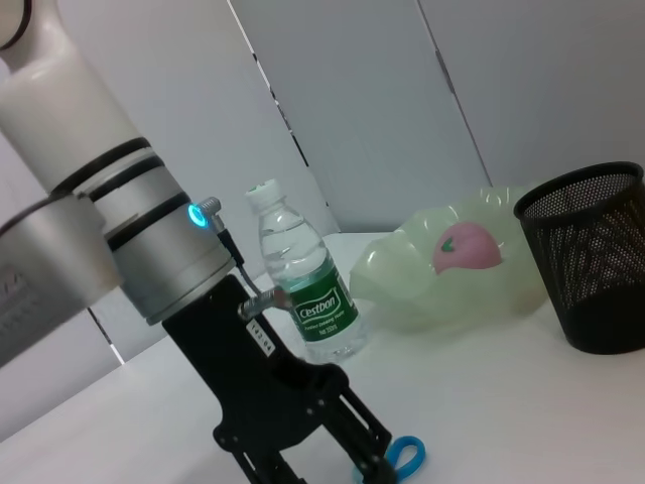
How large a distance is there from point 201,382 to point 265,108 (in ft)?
1.562

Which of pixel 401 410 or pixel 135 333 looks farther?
pixel 135 333

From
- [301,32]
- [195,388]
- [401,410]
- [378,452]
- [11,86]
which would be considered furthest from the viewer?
[301,32]

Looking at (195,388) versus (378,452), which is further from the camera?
(195,388)

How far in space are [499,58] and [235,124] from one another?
19.19 inches

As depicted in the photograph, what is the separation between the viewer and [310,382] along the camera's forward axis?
12.70 inches

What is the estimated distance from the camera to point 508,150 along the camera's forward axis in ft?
2.065

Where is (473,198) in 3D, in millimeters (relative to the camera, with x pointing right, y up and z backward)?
(155, 49, -659)

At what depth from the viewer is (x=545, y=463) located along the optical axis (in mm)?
342

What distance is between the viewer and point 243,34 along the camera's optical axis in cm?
95.3

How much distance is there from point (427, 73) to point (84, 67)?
0.440m

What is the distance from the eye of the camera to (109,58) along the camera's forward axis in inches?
34.05

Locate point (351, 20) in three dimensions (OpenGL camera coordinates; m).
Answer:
(0.026, 0.264, -0.727)

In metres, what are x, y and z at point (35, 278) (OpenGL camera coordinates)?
(-0.121, -0.014, -0.254)

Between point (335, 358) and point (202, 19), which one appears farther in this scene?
point (202, 19)

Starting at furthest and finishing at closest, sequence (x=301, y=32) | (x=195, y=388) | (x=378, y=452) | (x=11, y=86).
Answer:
1. (x=301, y=32)
2. (x=195, y=388)
3. (x=378, y=452)
4. (x=11, y=86)

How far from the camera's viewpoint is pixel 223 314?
0.315m

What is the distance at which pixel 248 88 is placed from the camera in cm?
96.3

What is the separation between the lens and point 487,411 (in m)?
0.407

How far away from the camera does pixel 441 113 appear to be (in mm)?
682

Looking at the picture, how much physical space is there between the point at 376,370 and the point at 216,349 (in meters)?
0.238

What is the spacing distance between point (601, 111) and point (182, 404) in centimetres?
49.5

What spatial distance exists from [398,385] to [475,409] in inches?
3.37
